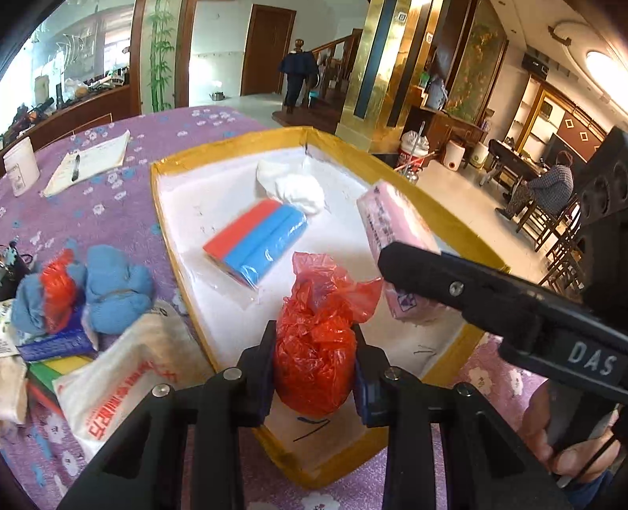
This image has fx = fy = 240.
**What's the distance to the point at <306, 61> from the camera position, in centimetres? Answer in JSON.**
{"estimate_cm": 222.3}

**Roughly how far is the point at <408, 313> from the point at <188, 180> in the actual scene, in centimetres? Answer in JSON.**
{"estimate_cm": 27.5}

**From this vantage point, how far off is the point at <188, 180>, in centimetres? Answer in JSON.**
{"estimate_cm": 25.7}

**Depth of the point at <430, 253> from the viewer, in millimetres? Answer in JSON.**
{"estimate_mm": 91}

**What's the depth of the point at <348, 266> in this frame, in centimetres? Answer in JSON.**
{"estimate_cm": 20.3}

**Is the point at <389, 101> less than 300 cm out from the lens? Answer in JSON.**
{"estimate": true}

